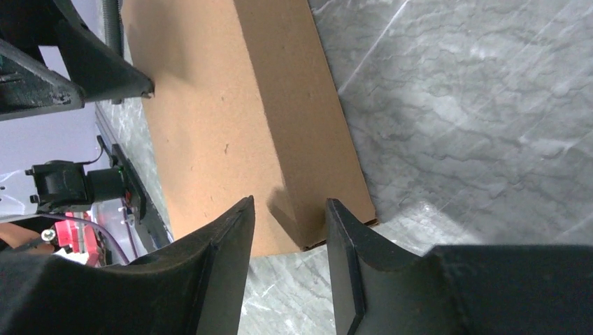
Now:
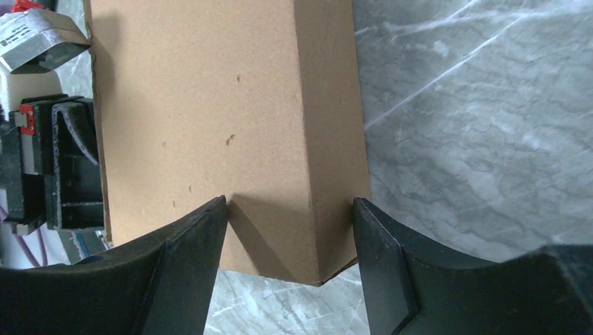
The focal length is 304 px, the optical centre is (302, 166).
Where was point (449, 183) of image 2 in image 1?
[418, 116]
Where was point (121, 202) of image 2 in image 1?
[169, 198]
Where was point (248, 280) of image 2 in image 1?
[282, 256]
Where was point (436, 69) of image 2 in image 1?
[386, 16]
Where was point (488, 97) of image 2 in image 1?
[433, 25]
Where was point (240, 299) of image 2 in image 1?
[279, 274]
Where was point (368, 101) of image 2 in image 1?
[341, 64]
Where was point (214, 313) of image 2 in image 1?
[262, 293]
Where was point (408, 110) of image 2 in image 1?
[372, 61]
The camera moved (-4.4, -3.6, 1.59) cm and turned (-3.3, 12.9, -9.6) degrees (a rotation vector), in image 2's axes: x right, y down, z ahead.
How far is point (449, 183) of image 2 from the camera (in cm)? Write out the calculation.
Match in image 1: (418, 116)
Lens distortion: small
With the camera's turn undone = (418, 116) rotated by (3.3, -12.9, 9.6) degrees = (353, 115)
Disparity in x = 353 - 449 = -96 px
Pixels from centre = 353 - 302 = 51 px
Depth = (focal length · move right - pixels from centre · move ahead) / disparity = (304 · (-4.4) - 51 · 1.59) / (-96) = (-1337.6 - 81.09) / (-96) = -1418.69 / (-96) = 14.8 cm
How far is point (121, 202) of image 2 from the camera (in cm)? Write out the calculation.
Match in image 1: (169, 198)
Lens distortion: small
With the camera's turn undone = (169, 198) rotated by (3.3, -12.9, 9.6) degrees = (75, 152)
Disparity in y = 152 - 202 = -50 px
Pixels from centre = 152 - 166 = -14 px
Depth = (focal length · move down - pixels from centre · move ahead) / disparity = (304 · (-3.6) - (-14) · 1.59) / (-50) = (-1094.4 - (-22.26)) / (-50) = -1072.14 / (-50) = 21.4 cm
